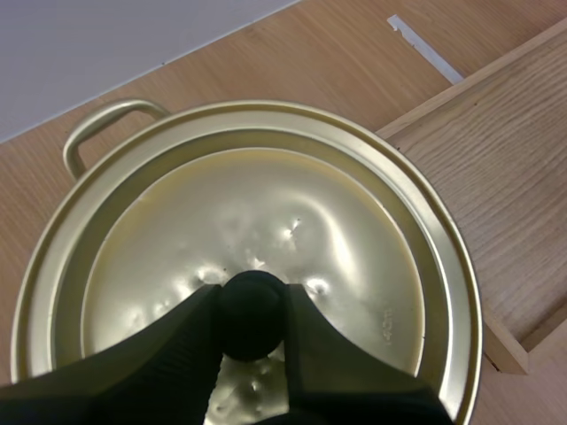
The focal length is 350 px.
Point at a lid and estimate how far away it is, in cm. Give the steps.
Position in the image: (388, 252)
Opposite edges: (45, 231), (472, 272)
Apparent size = sqrt((472 - 45)^2 + (272 - 231)^2) = 429 px
Actual size: about 18.1 cm
Depth = focal length * actual size / apparent size = 350 * 18.1 / 429 = 14.8 cm
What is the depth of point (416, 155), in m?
0.24
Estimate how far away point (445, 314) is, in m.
0.14
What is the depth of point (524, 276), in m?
0.21
